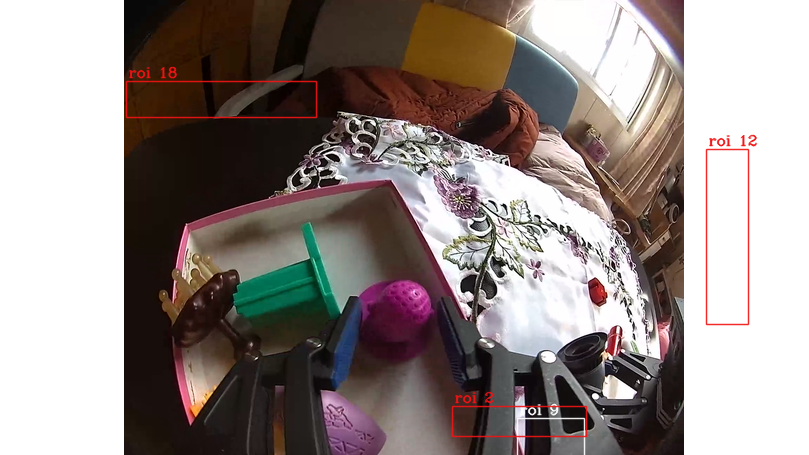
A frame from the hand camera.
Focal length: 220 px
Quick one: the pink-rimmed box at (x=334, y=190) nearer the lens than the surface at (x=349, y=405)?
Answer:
no
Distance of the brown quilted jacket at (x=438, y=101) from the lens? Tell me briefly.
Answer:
487 mm from the camera.
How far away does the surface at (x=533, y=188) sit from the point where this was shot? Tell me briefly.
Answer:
Looks like 306 mm.
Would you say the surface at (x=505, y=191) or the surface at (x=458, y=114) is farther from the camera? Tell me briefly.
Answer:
Probably the surface at (x=458, y=114).
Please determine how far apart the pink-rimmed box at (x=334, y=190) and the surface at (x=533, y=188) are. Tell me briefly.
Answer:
320 mm or so.
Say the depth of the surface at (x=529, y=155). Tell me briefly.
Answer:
Roughly 490 mm.
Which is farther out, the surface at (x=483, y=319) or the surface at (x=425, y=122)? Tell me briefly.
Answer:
The surface at (x=425, y=122).
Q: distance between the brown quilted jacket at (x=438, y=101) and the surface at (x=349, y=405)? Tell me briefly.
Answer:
Just about 635 mm.
